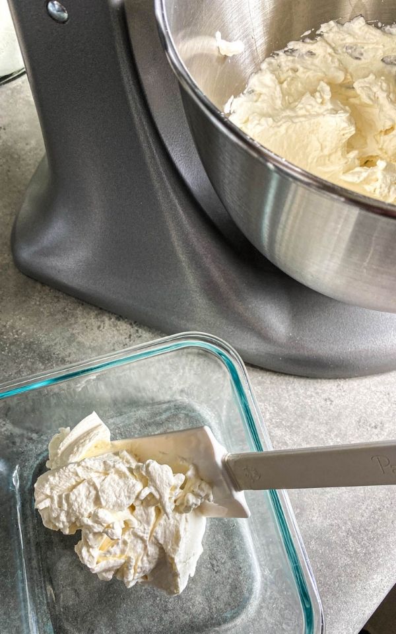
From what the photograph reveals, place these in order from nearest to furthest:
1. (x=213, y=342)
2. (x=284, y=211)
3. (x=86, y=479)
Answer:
1. (x=284, y=211)
2. (x=86, y=479)
3. (x=213, y=342)

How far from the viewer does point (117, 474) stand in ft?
1.68

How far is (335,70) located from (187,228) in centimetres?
22

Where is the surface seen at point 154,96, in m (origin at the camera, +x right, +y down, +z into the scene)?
(-0.04, -0.18, 0.52)

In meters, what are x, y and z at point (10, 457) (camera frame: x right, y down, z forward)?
(-0.18, 0.14, 0.61)

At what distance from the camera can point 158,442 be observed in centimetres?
54

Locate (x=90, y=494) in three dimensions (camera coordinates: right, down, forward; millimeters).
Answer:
(-86, 142, 503)

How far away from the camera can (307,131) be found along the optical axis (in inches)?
21.3

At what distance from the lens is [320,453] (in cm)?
41

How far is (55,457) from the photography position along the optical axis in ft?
1.87

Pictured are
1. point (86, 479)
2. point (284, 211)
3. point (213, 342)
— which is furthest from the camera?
point (213, 342)

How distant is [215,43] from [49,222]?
0.25 meters

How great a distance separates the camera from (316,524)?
60cm

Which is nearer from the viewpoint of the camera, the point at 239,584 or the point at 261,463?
the point at 261,463

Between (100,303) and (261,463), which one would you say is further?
(100,303)

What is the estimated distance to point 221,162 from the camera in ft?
1.46

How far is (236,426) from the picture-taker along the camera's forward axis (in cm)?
61

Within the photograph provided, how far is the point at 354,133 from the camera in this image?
0.58 metres

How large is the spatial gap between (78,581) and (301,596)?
197 millimetres

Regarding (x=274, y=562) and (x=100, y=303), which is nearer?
(x=274, y=562)

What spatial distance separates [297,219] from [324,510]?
313 millimetres

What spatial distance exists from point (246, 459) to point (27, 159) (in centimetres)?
52
